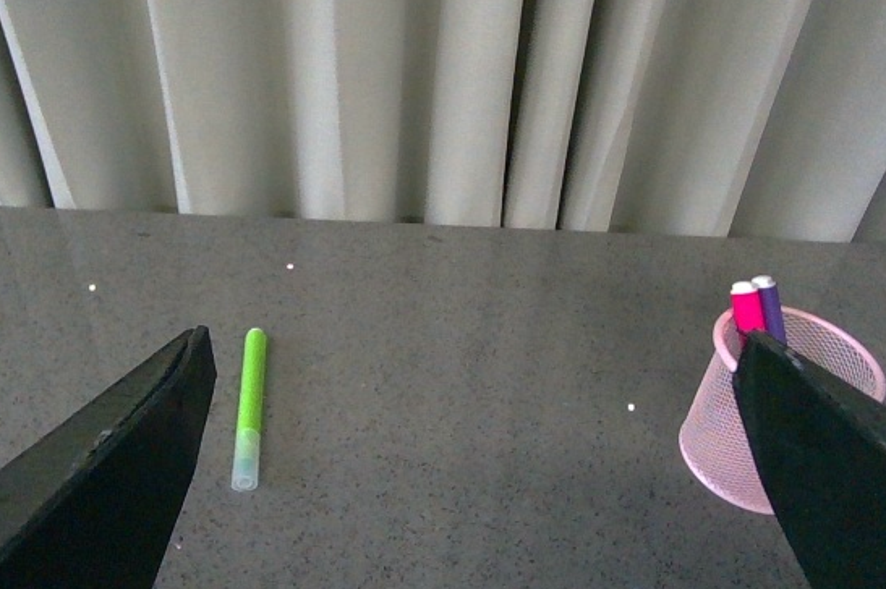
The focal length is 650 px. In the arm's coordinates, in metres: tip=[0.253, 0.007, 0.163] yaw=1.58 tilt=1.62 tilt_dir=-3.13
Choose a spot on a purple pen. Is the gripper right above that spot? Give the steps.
Purple pen: pixel (766, 303)
Spot straight below the gripper: below the picture
Offset right in the picture ~ 0.200 m
Offset up in the picture ~ 0.225 m
Picture right, in the arm's axes = (cos(yaw), sin(yaw)) = (cos(1.58), sin(1.58)) = (-0.009, 1.000)
Picture up, in the arm's axes = (-sin(yaw), cos(yaw)) = (-1.000, -0.009)
Move = offset right * picture right + offset up * picture up = 0.200 * (-0.009, 1.000) + 0.225 * (-1.000, -0.009) = (-0.227, 0.198) m
Target = tip + move = (0.253, 0.007) + (-0.227, 0.198) = (0.026, 0.205) m
Distance to move = sqrt((-0.227)**2 + 0.198**2) = 0.301 m
Lined up (within 0.02 m)? 0.301 >= 0.02, so no
